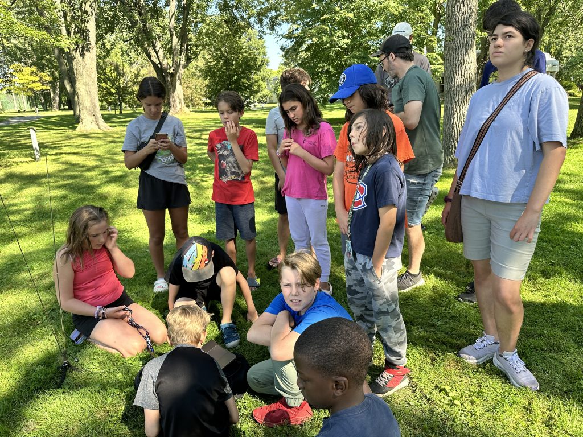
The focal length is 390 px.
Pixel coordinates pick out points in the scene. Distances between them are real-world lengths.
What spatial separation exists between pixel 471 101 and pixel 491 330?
1.60m

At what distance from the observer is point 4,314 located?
12.1ft

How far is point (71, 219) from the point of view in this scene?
2.97 m

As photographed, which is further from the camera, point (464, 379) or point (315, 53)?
point (315, 53)

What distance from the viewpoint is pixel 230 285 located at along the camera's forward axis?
3217 millimetres

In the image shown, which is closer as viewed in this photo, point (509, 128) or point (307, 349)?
point (307, 349)

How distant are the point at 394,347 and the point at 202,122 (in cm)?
2172

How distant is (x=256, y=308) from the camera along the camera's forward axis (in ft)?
12.1

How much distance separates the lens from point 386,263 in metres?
2.37

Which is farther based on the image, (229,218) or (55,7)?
(55,7)

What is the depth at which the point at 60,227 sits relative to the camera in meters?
6.02

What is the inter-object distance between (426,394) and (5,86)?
22.1m

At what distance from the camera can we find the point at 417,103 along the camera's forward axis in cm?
311

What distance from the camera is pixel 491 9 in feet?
7.26

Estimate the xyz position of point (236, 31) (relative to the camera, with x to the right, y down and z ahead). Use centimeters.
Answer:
(-357, -1218, 2525)

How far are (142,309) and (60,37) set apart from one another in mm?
11795

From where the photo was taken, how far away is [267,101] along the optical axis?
7325 centimetres

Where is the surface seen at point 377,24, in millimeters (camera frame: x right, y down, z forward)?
(3692, -8377, 16750)

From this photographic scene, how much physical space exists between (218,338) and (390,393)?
1434 mm

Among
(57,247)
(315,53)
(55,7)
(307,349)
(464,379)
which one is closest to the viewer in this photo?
(307,349)

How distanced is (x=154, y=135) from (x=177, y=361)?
7.88ft

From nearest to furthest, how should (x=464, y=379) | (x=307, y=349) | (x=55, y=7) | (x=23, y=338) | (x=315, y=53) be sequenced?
1. (x=307, y=349)
2. (x=464, y=379)
3. (x=23, y=338)
4. (x=55, y=7)
5. (x=315, y=53)

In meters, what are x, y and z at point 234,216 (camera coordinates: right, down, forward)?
(-0.57, -0.02, 3.88)
